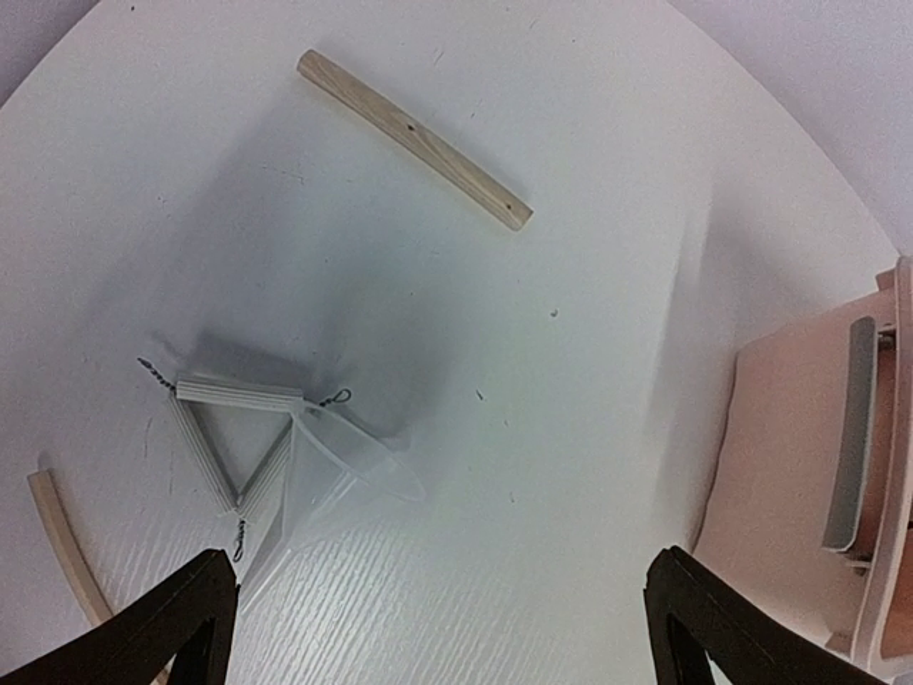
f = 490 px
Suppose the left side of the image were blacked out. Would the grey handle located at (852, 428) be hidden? No
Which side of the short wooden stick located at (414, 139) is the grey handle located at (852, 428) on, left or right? Right
